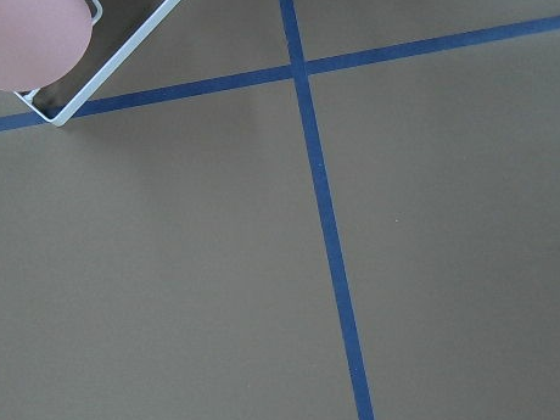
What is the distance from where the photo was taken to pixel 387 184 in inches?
15.28

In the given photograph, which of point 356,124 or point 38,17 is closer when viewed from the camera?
point 38,17

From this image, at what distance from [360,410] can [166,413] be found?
129mm

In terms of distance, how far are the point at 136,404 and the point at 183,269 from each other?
94mm

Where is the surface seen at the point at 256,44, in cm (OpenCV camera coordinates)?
(-1.7, -11.7, 39.7)

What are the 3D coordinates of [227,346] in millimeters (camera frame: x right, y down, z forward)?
(-35, 91, 381)

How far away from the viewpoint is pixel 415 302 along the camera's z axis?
1.253 ft

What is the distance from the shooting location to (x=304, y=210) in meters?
0.39

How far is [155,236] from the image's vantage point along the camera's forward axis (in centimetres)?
38.8

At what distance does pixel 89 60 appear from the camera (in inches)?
15.56

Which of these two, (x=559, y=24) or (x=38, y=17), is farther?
(x=559, y=24)

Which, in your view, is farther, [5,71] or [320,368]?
[320,368]

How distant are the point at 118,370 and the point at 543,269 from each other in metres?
0.29

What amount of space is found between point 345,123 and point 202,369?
19.3cm

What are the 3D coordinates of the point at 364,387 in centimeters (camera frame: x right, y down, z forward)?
(5.6, 11.8, 37.8)

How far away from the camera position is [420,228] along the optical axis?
385mm

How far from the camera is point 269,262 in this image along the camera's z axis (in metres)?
0.39

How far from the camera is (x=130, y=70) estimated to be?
396mm

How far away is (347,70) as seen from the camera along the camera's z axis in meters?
0.39

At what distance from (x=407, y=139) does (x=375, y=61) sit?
0.06 m

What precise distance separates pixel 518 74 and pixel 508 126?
0.04 m
